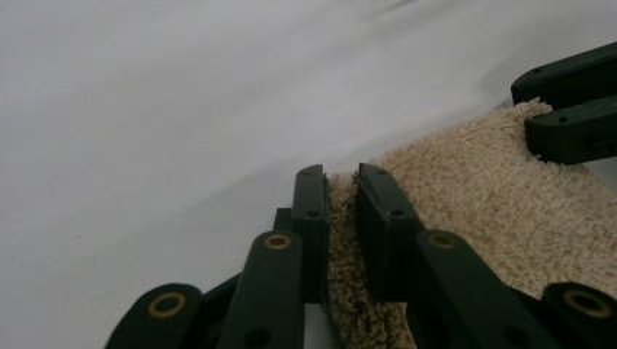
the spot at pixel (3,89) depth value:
11.4 cm.
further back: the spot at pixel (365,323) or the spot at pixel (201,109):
The spot at pixel (201,109).
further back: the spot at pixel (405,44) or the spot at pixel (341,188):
The spot at pixel (405,44).
